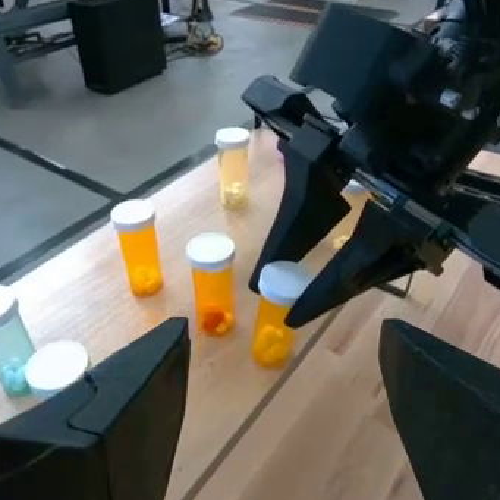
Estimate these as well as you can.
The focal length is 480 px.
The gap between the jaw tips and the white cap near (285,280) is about 13cm.
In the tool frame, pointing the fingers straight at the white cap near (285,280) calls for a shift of 1cm to the right and 4cm down.
